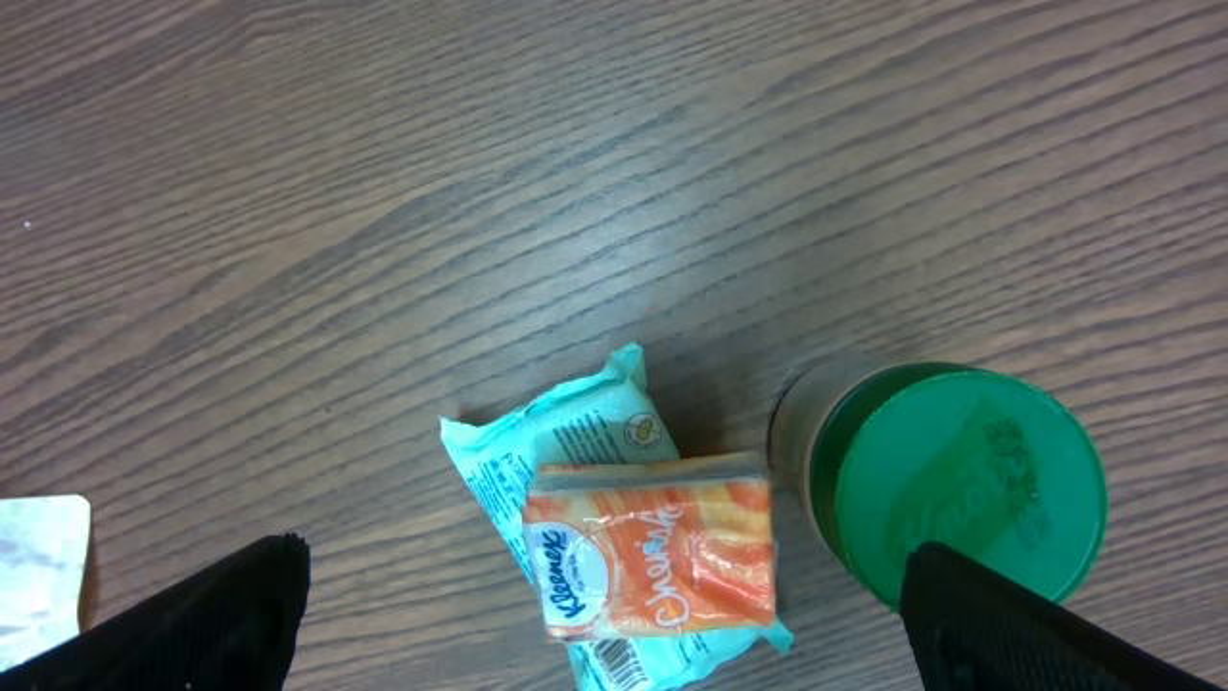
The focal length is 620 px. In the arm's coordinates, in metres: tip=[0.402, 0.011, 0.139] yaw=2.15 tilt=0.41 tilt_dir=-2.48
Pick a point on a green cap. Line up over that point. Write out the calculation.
Green cap: at (969, 467)
Going straight down, the gripper lands at: (621, 439)
Error right in the image: about 0.087 m
Error up in the image: about 0.003 m
Image right, in the arm's axes = (cos(yaw), sin(yaw)) = (cos(2.15), sin(2.15)) = (-0.547, 0.837)
Image up, in the arm's axes = (-sin(yaw), cos(yaw)) = (-0.837, -0.547)
Move = error right * image right + error up * image up = 0.087 * (-0.547, 0.837) + 0.003 * (-0.837, -0.547) = (-0.050, 0.071) m
Goal = tip + move = (0.402, 0.011) + (-0.050, 0.071) = (0.352, 0.082) m
Length of the move = sqrt((-0.050)^2 + 0.071^2) = 0.087 m
Lined up already (within 0.02 m)? 0.087 >= 0.02, so no
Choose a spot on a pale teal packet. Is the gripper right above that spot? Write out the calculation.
Pale teal packet: at (590, 423)
Going straight down, the gripper lands at: (621, 439)
Error right in the image: about -0.011 m
Error up in the image: about 0.006 m
Image right, in the arm's axes = (cos(yaw), sin(yaw)) = (cos(2.15), sin(2.15)) = (-0.547, 0.837)
Image up, in the arm's axes = (-sin(yaw), cos(yaw)) = (-0.837, -0.547)
Move = error right * image right + error up * image up = -0.011 * (-0.547, 0.837) + 0.006 * (-0.837, -0.547) = (0.001, -0.012) m
Goal = tip + move = (0.402, 0.011) + (0.001, -0.012) = (0.403, -0.001) m
Length of the move = sqrt(0.001^2 + (-0.012)^2) = 0.012 m
Lined up (within 0.02 m)? 0.012 < 0.02, so yes
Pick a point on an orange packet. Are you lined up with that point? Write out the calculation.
Orange packet: at (645, 534)
Going straight down, the gripper lands at: (621, 439)
Error right in the image: about 0.007 m
Error up in the image: about -0.025 m
Image right, in the arm's axes = (cos(yaw), sin(yaw)) = (cos(2.15), sin(2.15)) = (-0.547, 0.837)
Image up, in the arm's axes = (-sin(yaw), cos(yaw)) = (-0.837, -0.547)
Move = error right * image right + error up * image up = 0.007 * (-0.547, 0.837) + (-0.025) * (-0.837, -0.547) = (0.017, 0.020) m
Goal = tip + move = (0.402, 0.011) + (0.017, 0.020) = (0.419, 0.031) m
Length of the move = sqrt(0.017^2 + 0.020^2) = 0.026 m
Lined up (within 0.02 m)? 0.026 >= 0.02, so no
